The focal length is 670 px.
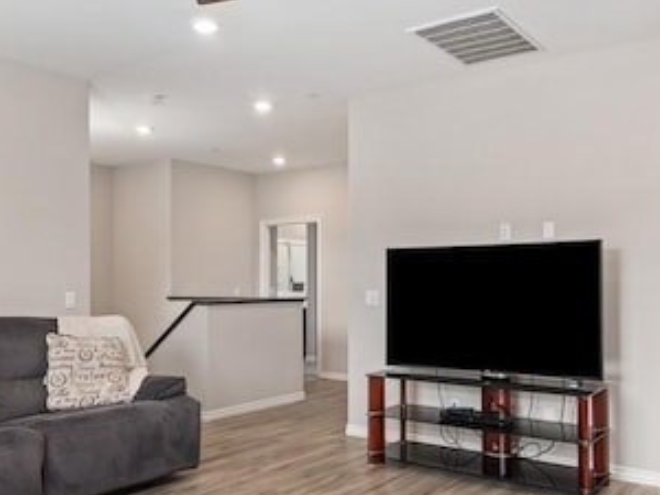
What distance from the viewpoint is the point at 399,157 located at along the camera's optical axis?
5215mm

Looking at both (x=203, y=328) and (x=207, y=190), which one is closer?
(x=203, y=328)

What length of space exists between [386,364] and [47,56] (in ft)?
10.3

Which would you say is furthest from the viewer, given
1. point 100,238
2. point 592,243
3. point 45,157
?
point 100,238

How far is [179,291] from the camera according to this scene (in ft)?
27.0

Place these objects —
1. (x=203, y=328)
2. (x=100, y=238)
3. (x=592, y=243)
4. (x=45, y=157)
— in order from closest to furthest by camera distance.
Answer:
(x=592, y=243), (x=45, y=157), (x=203, y=328), (x=100, y=238)

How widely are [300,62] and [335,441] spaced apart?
9.37 feet

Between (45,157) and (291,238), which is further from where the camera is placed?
(291,238)

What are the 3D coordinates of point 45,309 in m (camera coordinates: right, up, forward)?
(-2.02, -0.44, 4.75)

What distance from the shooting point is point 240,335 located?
252 inches

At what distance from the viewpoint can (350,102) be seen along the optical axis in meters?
5.52

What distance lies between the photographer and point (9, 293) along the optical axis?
14.9 ft

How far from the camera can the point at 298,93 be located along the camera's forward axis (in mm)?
5449

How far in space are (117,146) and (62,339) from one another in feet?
12.5

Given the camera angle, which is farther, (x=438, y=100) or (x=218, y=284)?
(x=218, y=284)

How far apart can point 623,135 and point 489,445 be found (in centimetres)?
218

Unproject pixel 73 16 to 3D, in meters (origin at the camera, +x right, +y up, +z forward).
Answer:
(-1.45, 1.30, 3.87)

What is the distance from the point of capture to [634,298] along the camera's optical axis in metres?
4.20

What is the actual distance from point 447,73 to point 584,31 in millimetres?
1039

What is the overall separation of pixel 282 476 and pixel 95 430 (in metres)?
1.25

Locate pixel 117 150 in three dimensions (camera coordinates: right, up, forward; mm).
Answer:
(-2421, 1094, 7723)

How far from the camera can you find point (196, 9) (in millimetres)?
3791

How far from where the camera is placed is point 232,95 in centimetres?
552
